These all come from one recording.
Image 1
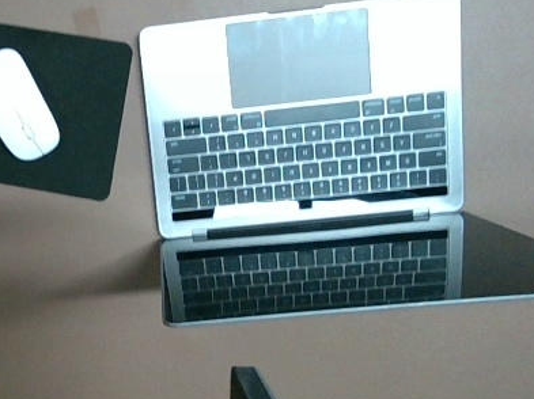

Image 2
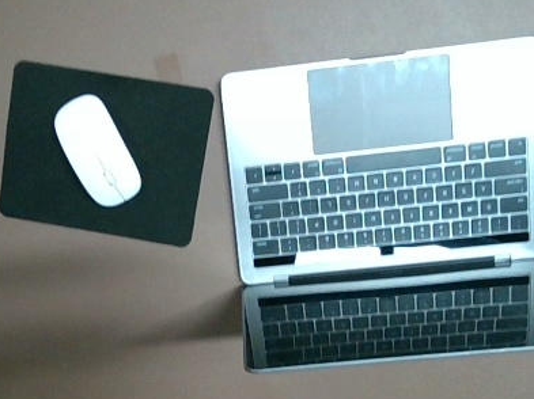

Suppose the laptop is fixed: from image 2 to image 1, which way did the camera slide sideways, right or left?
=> right
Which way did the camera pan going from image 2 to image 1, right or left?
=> right
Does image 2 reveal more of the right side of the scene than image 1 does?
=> no
